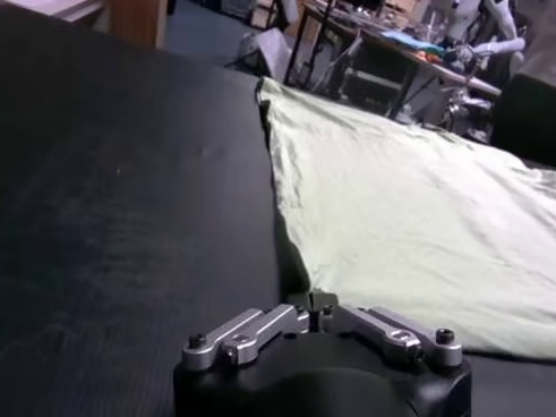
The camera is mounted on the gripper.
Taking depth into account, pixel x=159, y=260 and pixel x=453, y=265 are 23.8 centimetres apart.
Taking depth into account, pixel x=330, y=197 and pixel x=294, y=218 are 6.3 centimetres apart.
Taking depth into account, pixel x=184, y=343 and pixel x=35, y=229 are 10.9 centimetres apart.
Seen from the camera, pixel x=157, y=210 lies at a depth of 26.0 centimetres.
